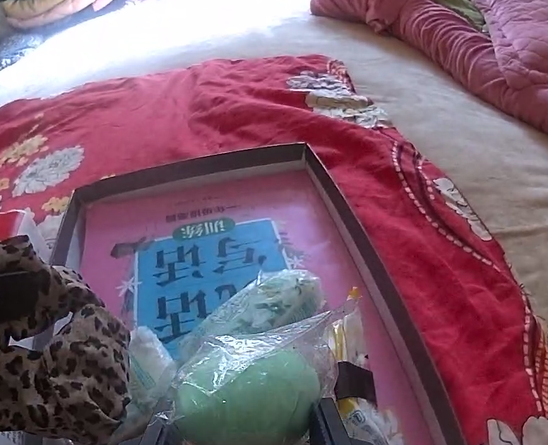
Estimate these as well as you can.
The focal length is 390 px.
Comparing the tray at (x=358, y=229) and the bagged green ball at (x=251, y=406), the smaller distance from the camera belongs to the bagged green ball.
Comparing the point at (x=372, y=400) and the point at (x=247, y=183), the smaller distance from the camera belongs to the point at (x=372, y=400).
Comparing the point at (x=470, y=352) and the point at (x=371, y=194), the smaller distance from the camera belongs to the point at (x=470, y=352).
